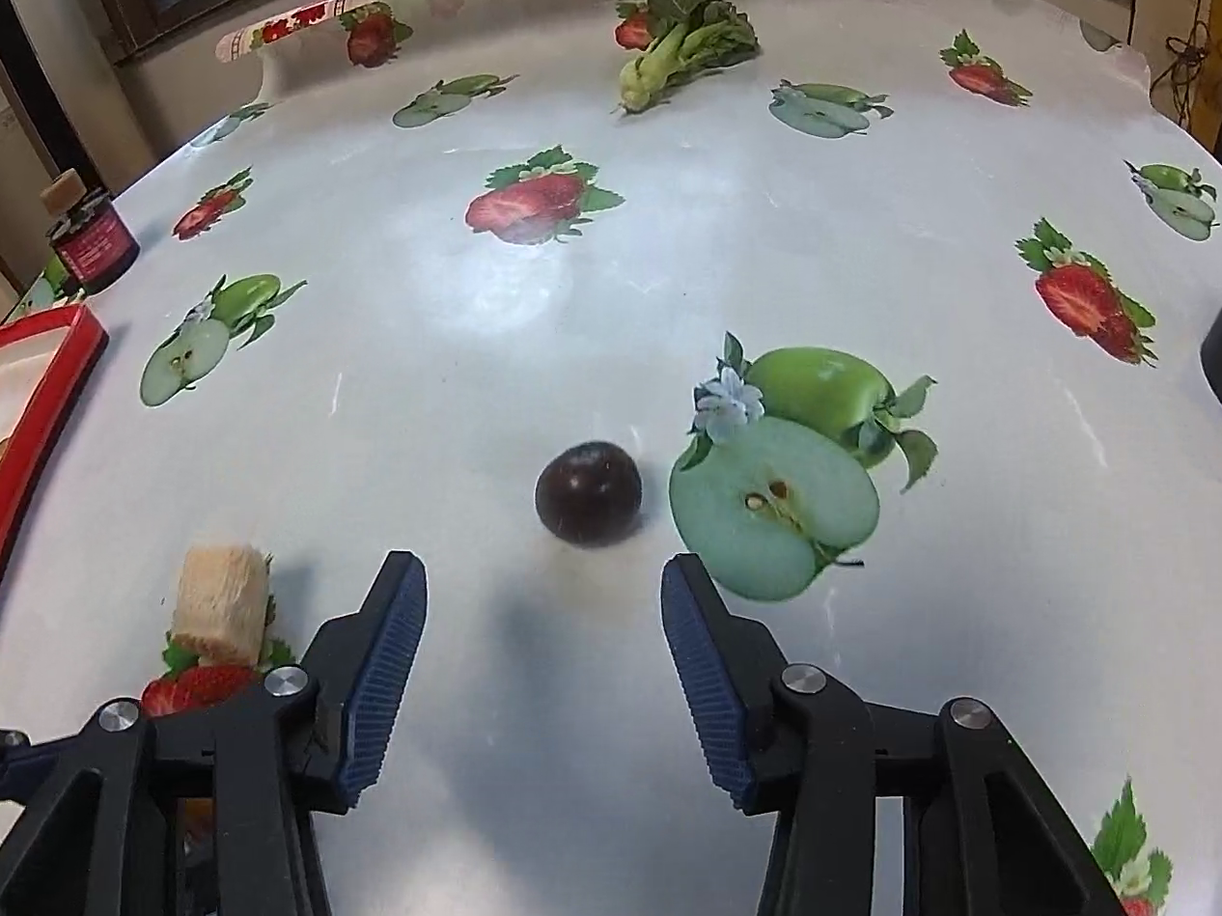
Quick one: is the dark plum at pixel x=592, y=487 under 10 mm wide?
[A] Yes [B] No
[B] No
Tell me how far into the scene the dark plum at pixel x=592, y=487 sits, measured from the camera.
[A] 267 mm [B] 144 mm [C] 77 mm [D] 496 mm
[B] 144 mm
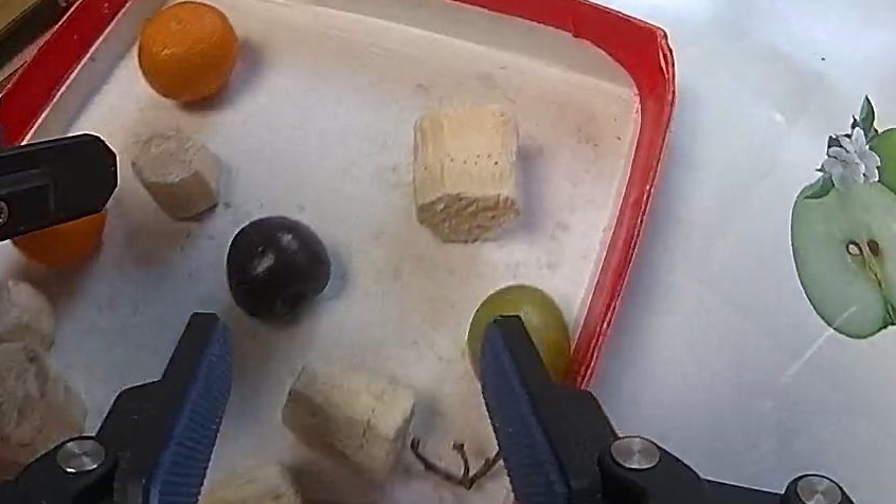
Quick one: is the pale cylindrical sugarcane chunk at pixel x=467, y=147 under 13 mm wide?
[A] Yes [B] No
[B] No
Tell me how far into the scene the tray at pixel x=361, y=42 sits, measured from the camera.
[A] 112 mm [B] 55 mm [C] 231 mm [D] 474 mm
[C] 231 mm
